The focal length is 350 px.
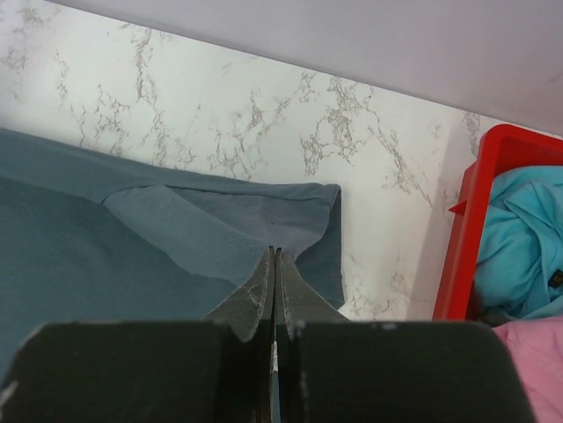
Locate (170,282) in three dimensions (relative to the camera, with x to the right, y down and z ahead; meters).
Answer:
(-0.113, 0.072, 0.353)

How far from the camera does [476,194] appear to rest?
0.308 metres

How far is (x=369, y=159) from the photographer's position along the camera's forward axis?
0.400 metres

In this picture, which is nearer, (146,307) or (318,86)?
(146,307)

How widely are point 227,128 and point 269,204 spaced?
0.111 meters

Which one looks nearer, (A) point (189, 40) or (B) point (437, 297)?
(B) point (437, 297)

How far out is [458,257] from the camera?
0.974ft

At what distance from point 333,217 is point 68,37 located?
16.30 inches

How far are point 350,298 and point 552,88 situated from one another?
11.79 inches

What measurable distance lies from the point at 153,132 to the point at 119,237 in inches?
5.15

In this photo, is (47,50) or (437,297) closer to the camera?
(437,297)

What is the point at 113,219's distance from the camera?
0.369 metres

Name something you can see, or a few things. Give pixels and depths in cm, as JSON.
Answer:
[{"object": "fabric", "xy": [88, 246], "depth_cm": 36.6}, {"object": "pink t-shirt", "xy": [538, 361], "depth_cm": 24.4}, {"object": "teal t-shirt", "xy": [528, 238], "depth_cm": 30.6}]

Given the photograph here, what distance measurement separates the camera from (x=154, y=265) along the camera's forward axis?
357mm

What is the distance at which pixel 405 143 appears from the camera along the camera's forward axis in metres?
0.405

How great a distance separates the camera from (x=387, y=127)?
411 millimetres

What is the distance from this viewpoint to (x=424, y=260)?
0.369m

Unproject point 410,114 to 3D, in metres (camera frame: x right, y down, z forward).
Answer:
(0.158, -0.119, 0.415)
